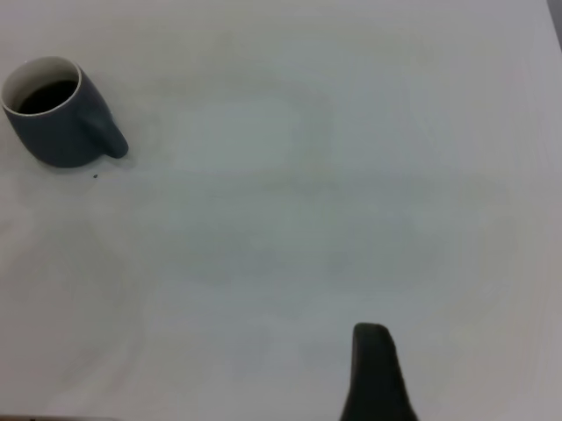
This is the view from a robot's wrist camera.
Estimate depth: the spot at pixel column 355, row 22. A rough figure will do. It's 0.60 metres away.
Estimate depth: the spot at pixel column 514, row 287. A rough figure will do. It's 0.45 metres away.
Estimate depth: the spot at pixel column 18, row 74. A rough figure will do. It's 0.50 metres away.
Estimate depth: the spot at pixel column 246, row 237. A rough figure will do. It's 0.48 metres away.
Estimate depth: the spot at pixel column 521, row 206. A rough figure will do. It's 0.49 metres away.
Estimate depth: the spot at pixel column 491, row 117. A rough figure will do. It's 0.53 metres away.
